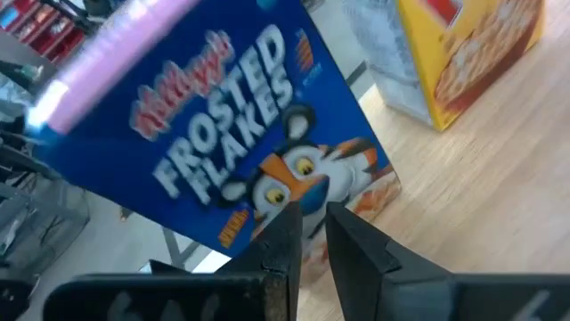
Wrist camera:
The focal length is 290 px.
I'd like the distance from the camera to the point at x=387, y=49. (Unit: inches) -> Approx. 5.1 in
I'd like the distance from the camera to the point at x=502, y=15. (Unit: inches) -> Approx. 4.8 in
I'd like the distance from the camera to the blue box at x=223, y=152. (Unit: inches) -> Approx. 3.3 in
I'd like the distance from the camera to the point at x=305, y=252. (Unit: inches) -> Approx. 4.9 in
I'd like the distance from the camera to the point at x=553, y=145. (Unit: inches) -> Approx. 4.6 in
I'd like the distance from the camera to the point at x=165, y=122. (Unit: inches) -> Approx. 2.8 in
